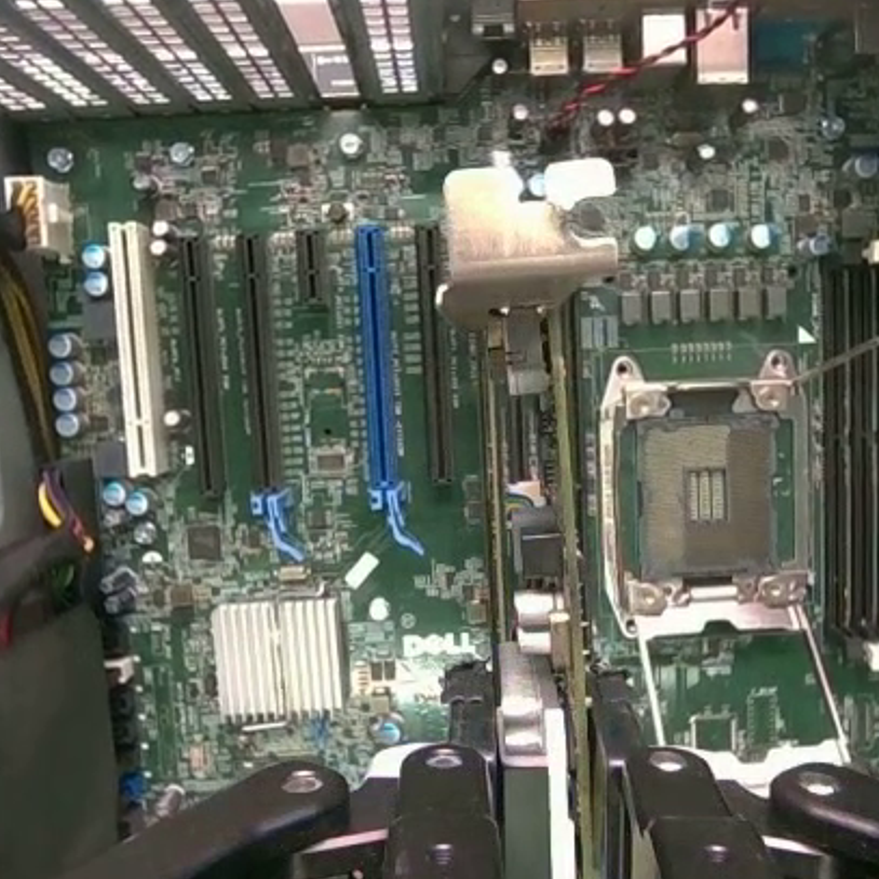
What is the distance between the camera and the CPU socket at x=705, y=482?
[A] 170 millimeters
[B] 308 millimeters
[B]
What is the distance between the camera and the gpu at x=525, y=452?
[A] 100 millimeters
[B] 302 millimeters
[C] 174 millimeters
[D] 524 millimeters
[B]
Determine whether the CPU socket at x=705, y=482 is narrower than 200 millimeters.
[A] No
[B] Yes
[B]
